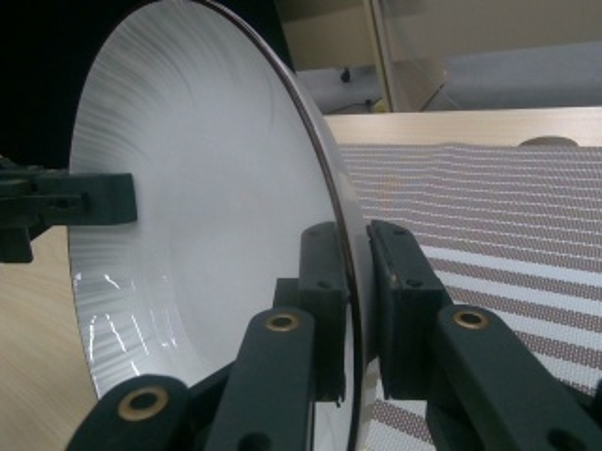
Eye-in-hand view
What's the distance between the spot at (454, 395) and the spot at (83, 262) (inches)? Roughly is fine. Close to 8 inches.
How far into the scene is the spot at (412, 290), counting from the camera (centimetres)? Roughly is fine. Approximately 7 centimetres.
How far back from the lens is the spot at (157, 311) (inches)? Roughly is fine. I'd estimate 8 inches.
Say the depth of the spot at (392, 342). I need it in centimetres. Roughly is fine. Maybe 7 centimetres.
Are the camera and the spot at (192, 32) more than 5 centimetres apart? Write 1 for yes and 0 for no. 1
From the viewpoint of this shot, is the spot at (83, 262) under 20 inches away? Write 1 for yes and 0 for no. 1
